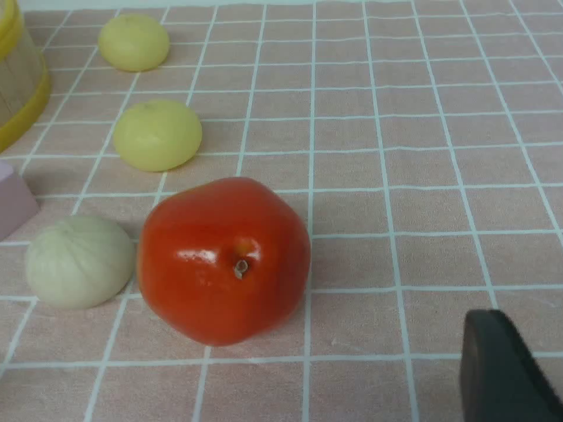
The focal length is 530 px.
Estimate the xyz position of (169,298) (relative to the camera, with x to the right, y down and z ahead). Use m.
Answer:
(-0.047, 0.037, 0.228)

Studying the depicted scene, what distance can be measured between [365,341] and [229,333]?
7.3 cm

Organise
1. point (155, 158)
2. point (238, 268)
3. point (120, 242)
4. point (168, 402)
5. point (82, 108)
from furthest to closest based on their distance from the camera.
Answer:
point (82, 108) > point (155, 158) > point (120, 242) > point (168, 402) > point (238, 268)

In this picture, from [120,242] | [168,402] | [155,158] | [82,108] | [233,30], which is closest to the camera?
[168,402]

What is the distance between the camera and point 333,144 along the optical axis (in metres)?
0.38

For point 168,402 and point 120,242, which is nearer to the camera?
point 168,402

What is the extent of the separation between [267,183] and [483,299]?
157 mm

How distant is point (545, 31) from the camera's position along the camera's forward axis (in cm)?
47.6

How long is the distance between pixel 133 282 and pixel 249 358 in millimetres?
84

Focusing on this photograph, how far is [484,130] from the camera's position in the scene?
0.38 metres

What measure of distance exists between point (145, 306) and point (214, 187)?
8.7cm

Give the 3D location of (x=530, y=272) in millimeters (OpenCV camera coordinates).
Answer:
(139, 35, 287)

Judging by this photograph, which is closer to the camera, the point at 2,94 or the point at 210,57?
the point at 2,94

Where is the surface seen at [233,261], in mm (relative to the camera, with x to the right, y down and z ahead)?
(-19, 20, 217)

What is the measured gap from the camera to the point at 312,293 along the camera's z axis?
0.29 meters

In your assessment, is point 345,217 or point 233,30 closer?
point 345,217

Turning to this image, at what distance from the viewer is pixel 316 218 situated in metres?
0.33

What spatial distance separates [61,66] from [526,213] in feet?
1.31

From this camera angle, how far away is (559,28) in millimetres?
480

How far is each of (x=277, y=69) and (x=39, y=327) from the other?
0.28 metres

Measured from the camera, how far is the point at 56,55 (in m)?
0.50

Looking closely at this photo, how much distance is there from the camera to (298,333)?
27.2 cm

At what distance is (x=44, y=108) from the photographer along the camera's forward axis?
0.44 m
